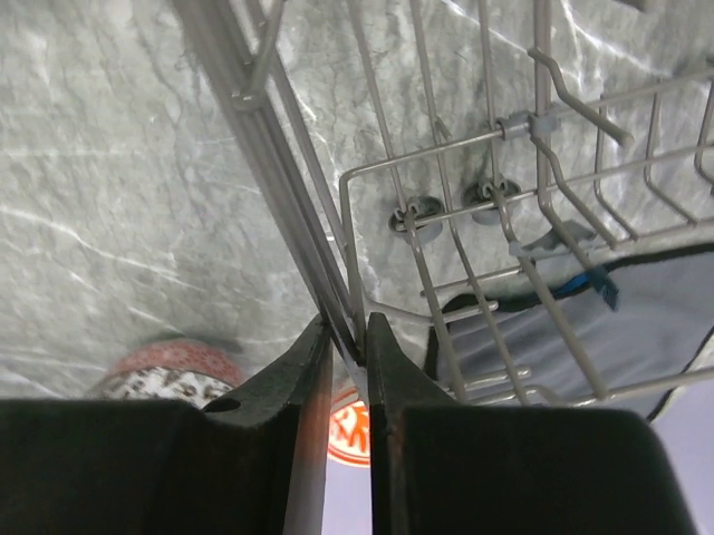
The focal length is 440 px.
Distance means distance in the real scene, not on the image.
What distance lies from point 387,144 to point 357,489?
223 millimetres

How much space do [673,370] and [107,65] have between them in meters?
0.549

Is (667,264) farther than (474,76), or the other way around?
(667,264)

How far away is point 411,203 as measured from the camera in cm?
28.6

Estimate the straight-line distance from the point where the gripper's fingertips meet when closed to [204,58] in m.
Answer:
0.092

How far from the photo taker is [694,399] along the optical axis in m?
0.485

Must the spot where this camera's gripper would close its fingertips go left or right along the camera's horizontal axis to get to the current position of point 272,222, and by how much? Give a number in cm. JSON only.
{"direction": "left", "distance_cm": 5.6}

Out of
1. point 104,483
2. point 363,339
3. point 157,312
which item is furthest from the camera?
point 157,312

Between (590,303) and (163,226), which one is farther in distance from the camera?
(590,303)

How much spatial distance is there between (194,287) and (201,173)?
9.2cm

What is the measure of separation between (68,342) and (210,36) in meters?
0.341

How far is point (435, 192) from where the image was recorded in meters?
0.288

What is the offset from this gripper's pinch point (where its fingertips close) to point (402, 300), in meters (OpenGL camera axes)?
(0.034, -0.009, -0.199)

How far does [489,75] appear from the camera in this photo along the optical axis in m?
0.242

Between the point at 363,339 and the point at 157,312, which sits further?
the point at 157,312

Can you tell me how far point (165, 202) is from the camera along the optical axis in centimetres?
27.0

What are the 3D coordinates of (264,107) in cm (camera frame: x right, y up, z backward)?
(-2.1, 3.2, -9.0)

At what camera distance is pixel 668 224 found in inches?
13.03

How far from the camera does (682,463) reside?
0.498 metres

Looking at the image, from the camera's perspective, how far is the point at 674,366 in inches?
17.61

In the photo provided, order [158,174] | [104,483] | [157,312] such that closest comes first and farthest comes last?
[104,483]
[158,174]
[157,312]

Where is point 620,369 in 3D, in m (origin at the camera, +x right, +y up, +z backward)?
(0.258, -0.106, -0.440)

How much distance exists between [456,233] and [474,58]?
11.3cm

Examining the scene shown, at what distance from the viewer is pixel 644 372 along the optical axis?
45.0 cm

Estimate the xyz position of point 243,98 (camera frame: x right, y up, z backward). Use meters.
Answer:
(-0.024, 0.033, -0.085)

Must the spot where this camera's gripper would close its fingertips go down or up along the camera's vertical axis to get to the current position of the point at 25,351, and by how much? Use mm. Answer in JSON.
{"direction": "down", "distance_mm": 48}

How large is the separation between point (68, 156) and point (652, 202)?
1.254 ft
